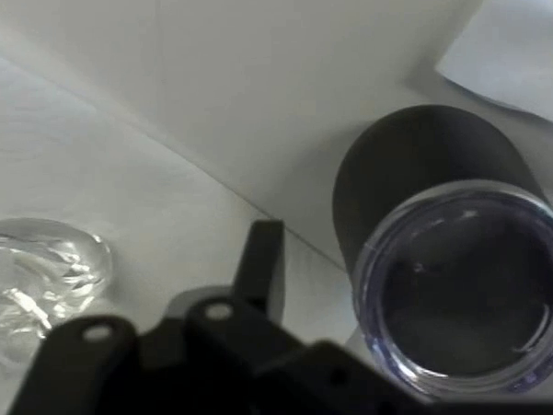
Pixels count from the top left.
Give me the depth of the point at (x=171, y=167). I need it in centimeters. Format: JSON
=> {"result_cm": 33.7}
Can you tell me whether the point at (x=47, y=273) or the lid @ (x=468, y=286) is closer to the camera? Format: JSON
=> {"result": "lid @ (x=468, y=286)"}
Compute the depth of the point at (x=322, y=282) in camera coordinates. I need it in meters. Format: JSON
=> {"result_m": 0.368}
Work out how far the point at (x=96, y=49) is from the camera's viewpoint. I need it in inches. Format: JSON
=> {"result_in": 12.4}
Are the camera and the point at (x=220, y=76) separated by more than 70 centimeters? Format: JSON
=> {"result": false}
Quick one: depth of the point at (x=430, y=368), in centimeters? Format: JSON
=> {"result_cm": 24.0}
